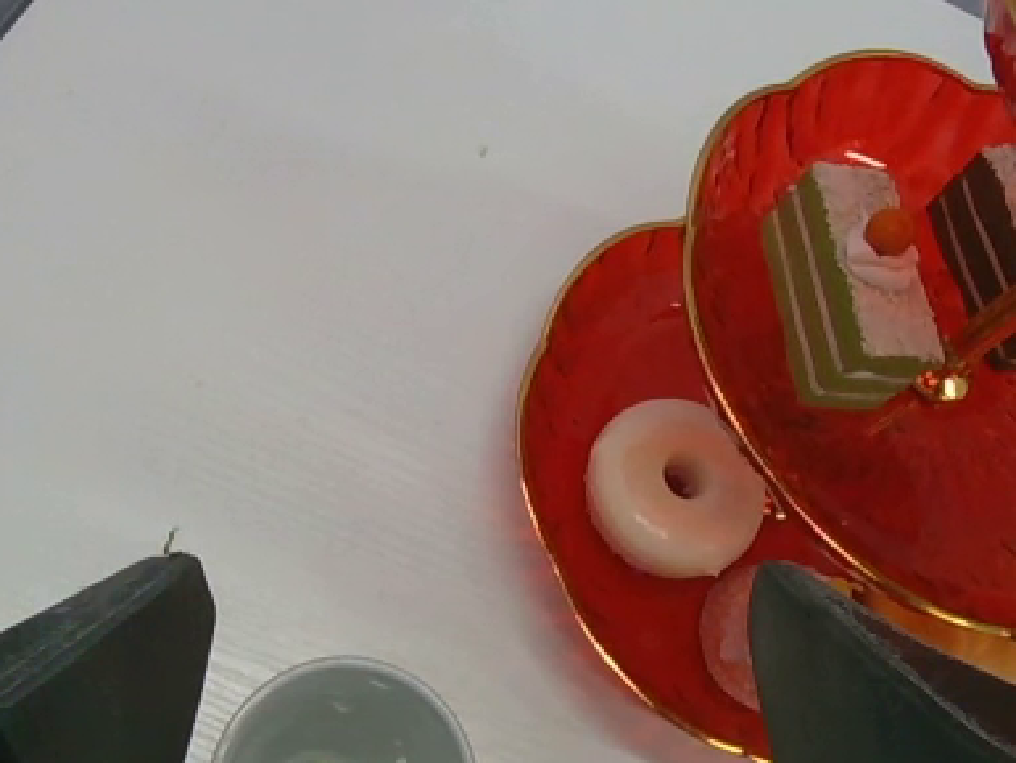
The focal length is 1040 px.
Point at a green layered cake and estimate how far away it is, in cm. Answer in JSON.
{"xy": [853, 302], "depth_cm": 28.4}
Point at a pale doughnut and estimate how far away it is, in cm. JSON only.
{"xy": [676, 500], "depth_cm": 38.1}
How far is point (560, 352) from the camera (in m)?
0.40
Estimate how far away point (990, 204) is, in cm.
30.9
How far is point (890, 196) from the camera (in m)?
0.30
